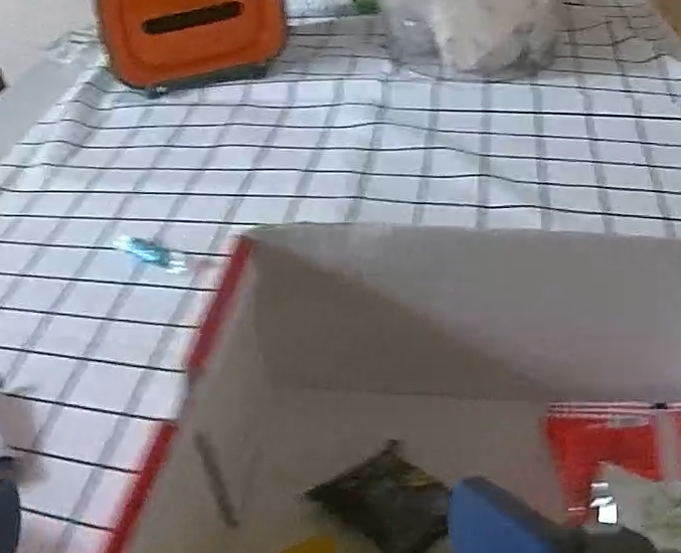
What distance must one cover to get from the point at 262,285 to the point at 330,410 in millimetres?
82

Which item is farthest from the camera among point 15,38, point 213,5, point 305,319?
point 15,38

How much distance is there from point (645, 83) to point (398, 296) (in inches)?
18.47

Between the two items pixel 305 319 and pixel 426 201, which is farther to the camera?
pixel 426 201

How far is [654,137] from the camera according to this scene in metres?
0.61

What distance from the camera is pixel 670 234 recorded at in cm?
50.7

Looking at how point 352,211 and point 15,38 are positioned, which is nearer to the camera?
point 352,211

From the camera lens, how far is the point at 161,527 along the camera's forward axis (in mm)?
265

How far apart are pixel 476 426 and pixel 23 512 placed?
0.25 metres

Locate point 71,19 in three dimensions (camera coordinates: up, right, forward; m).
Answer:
(0.451, -0.451, 1.180)

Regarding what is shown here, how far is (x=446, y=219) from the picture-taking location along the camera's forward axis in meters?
0.54

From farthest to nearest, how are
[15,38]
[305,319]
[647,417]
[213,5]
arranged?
[15,38] > [213,5] > [305,319] > [647,417]

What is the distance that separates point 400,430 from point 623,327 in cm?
12.8

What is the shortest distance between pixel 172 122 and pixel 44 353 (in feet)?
1.03

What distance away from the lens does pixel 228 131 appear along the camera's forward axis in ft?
2.20

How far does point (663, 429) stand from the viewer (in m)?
0.34

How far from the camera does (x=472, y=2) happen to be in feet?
2.18

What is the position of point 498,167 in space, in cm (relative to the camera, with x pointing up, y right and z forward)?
(8.7, 12.7, 58.8)

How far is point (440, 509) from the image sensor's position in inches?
12.62

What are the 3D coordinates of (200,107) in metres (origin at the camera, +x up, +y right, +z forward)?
(0.169, -0.136, 0.720)

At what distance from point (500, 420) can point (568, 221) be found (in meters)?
0.20

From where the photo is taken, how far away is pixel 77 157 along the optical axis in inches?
26.33

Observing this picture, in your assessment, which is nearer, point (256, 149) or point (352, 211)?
point (352, 211)
